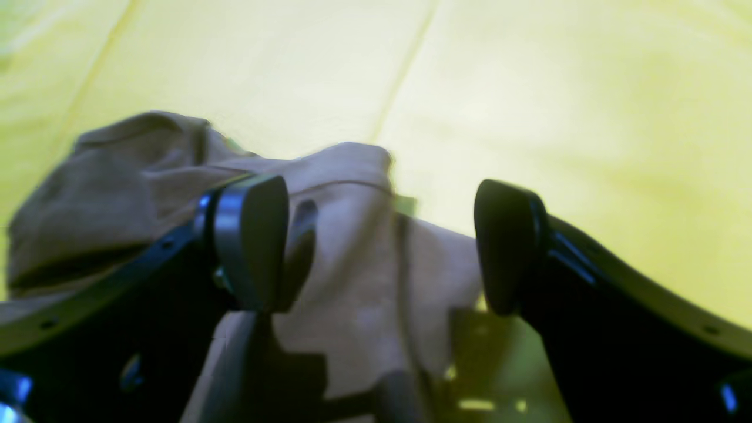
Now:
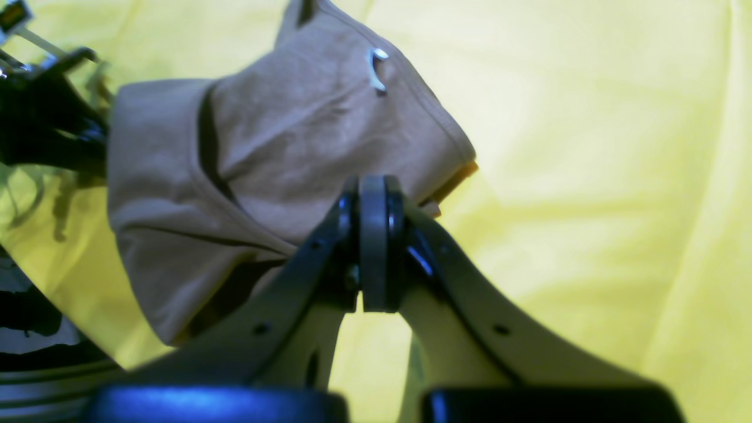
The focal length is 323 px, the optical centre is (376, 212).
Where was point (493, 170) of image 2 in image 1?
hidden
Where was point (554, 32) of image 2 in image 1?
[639, 102]
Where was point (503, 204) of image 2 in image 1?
hidden
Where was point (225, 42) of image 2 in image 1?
[200, 102]
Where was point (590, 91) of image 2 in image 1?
[694, 188]
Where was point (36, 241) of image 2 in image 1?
out of view
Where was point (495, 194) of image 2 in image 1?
hidden
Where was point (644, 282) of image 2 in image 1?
out of view
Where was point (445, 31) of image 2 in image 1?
[492, 97]
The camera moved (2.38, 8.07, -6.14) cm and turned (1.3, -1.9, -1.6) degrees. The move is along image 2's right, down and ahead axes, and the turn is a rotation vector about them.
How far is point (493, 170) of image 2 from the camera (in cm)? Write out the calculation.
In image 1: hidden, so can't triangulate
Depth by eye ≈ 22.2 cm
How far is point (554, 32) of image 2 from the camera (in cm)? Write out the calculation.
In image 1: (639, 102)
Lens distortion: small
With the camera's turn undone = (639, 102) rotated by (-1.3, 1.9, 1.6) degrees = (658, 115)
Shift in x = 658 - 554 = 104 px
Pixels from centre = 658 - 376 = 282 px
Depth = (focal length * move right - pixels from centre * move ahead) / shift = (323 * 2.38 - 282 * (-6.14)) / 104 = (768.74 - (-1731.48)) / 104 = 2500.22 / 104 = 24.0 cm
